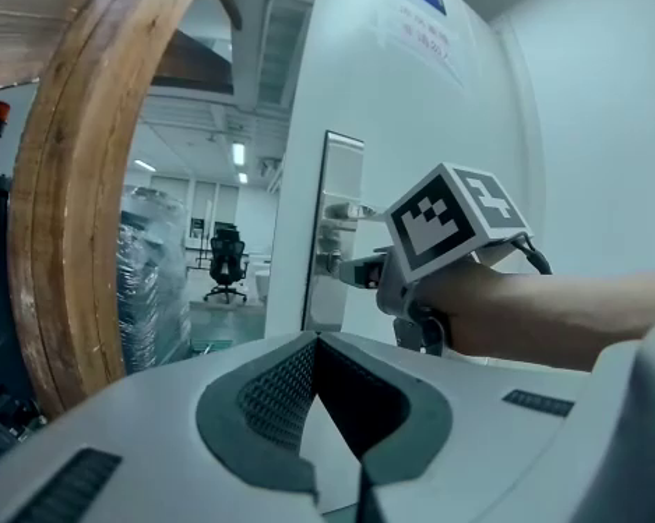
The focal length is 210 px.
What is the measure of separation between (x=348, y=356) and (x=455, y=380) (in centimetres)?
4.1

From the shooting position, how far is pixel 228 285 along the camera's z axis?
9.424ft

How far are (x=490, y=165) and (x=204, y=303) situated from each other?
2.839 m

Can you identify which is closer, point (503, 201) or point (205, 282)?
point (503, 201)

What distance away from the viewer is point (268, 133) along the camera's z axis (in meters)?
2.649

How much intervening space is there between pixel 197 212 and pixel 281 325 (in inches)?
147.23

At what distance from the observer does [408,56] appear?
1.044 feet

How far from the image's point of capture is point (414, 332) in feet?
0.588

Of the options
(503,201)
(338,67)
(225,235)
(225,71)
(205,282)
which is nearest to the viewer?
(503,201)

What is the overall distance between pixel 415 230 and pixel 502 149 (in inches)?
26.32

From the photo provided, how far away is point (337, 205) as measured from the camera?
1.008 feet

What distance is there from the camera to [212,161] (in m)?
2.867

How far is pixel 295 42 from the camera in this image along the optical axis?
1196 mm

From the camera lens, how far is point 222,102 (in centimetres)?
178.2

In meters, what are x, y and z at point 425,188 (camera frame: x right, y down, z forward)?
(0.071, -0.051, 0.139)

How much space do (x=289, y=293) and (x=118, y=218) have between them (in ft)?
1.165

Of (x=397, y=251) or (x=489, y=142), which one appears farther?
(x=489, y=142)

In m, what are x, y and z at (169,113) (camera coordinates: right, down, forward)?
(-2.073, -1.893, 1.921)

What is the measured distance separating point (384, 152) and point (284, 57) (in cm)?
202.3

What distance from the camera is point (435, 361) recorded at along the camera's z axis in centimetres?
7.4

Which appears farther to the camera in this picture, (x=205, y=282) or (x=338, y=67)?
(x=205, y=282)

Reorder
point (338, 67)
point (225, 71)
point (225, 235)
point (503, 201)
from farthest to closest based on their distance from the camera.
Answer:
point (225, 235) > point (225, 71) > point (338, 67) > point (503, 201)

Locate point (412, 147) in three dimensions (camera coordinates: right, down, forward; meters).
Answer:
(0.167, -0.215, 0.354)
